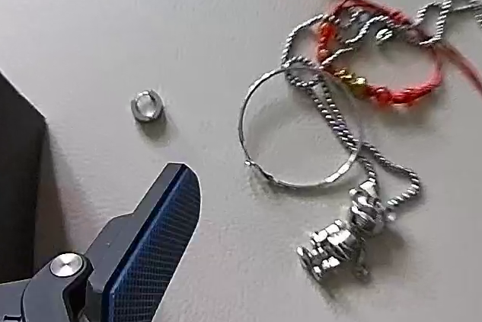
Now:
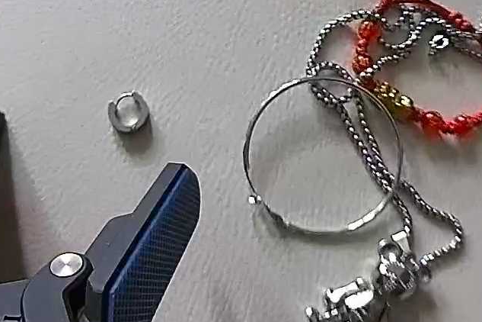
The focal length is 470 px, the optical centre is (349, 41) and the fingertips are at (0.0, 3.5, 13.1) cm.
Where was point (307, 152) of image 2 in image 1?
[287, 125]
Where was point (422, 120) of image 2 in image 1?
[375, 95]
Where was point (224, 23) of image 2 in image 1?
[214, 33]
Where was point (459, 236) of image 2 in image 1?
[416, 184]
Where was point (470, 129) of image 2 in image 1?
[414, 99]
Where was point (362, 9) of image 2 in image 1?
[321, 14]
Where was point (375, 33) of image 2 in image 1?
[332, 31]
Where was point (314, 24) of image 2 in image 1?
[286, 29]
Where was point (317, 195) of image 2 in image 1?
[297, 158]
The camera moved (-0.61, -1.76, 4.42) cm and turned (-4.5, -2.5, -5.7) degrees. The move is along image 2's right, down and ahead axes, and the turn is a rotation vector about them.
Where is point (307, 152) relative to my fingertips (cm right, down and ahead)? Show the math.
Match in image 1: (287, 125)
Lens distortion: small
With the camera's turn undone = (287, 125) rotated by (4.5, 2.5, 5.7) degrees = (302, 82)
Disparity in y = 82 - 152 = -70 px
Pixels from centre = 82 - 41 = 41 px
Depth = (focal length * move down - pixels from centre * move ahead) / disparity = (470 * (-1.76) - 41 * 4.42) / (-70) = (-827.2 - 181.22) / (-70) = -1008.42 / (-70) = 14.4 cm
Right of the camera = (x - centre x) * depth / focal length = (307 - 349) * 14.4 / 470 = -1.3 cm
Down from the camera = (y - centre y) * depth / focal length = (152 - 41) * 14.4 / 470 = 3.4 cm
Offset = (right, down, depth) - fingertips = (-1.3, 3.4, 14.4) - (0.0, 3.5, 13.1) = (-1.3, -0.1, 1.3) cm
Would closing now pinch that exact spot? maybe
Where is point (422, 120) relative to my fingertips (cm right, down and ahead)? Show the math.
Match in image 1: (375, 95)
Lens distortion: small
With the camera's turn undone = (375, 95) rotated by (4.5, 2.5, 5.7) degrees = (392, 61)
Disparity in y = 61 - 120 = -59 px
Pixels from centre = 61 - 41 = 20 px
Depth = (focal length * move down - pixels from centre * move ahead) / disparity = (470 * (-1.76) - 20 * 4.42) / (-59) = (-827.2 - 88.4) / (-59) = -915.6 / (-59) = 15.5 cm
Right of the camera = (x - centre x) * depth / focal length = (422 - 349) * 15.5 / 470 = 2.4 cm
Down from the camera = (y - centre y) * depth / focal length = (120 - 41) * 15.5 / 470 = 2.6 cm
Offset = (right, down, depth) - fingertips = (2.4, 2.6, 15.5) - (0.0, 3.5, 13.1) = (2.4, -0.9, 2.4) cm
Would closing now pinch that exact spot? no
